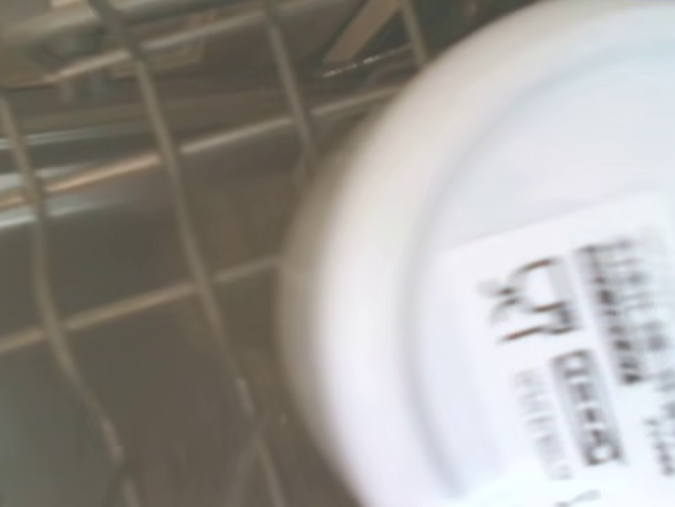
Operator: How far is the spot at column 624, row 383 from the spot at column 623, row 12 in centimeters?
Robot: 4.4
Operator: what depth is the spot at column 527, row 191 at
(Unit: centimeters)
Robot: 9.6
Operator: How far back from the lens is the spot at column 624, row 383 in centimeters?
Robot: 9.6
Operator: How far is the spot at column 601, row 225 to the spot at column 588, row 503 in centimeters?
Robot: 3.3
